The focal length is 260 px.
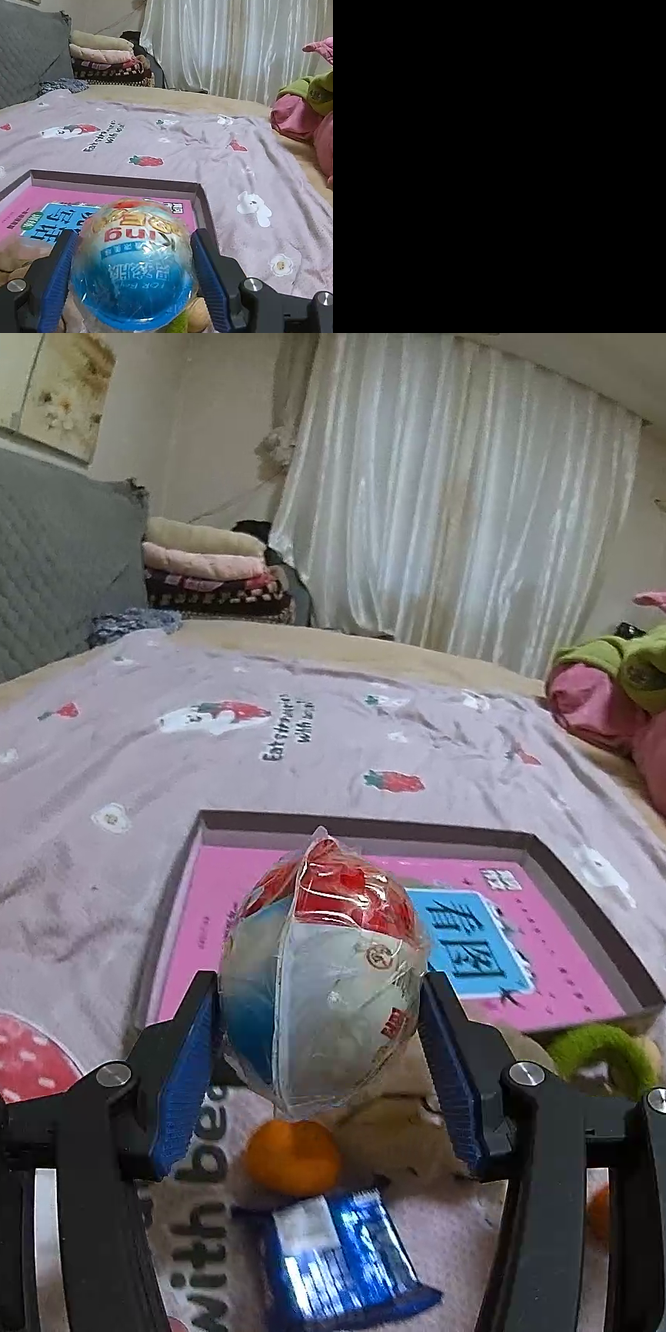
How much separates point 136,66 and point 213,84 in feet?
3.694

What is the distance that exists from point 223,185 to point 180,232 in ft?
1.344

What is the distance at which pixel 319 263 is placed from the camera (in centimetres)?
29.0

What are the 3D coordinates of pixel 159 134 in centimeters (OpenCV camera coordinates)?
(-2.0, -9.1, 74.5)

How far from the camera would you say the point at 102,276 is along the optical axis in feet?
0.259

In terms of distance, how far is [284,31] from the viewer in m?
2.476

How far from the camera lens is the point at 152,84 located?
8.379 ft

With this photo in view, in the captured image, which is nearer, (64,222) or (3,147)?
(64,222)

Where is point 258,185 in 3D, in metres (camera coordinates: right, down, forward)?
(0.188, 0.038, 0.505)

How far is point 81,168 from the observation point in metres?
0.509

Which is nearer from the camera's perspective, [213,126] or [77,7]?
[213,126]

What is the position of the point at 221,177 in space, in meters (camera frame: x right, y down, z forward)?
(0.116, 0.023, 0.533)

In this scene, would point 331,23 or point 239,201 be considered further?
point 331,23

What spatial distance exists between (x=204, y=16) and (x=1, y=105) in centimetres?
233.8

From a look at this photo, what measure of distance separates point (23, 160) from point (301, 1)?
328.4 cm

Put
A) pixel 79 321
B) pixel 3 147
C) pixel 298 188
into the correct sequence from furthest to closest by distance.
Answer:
pixel 3 147 > pixel 298 188 > pixel 79 321

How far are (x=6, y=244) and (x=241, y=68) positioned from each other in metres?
2.912

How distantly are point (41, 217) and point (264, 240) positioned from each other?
1.051 ft

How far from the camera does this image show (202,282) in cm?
9.2

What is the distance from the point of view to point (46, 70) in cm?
141.8

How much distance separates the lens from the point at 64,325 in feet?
0.534

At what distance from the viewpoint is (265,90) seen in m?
2.775

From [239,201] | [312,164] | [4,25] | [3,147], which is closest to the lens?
[239,201]
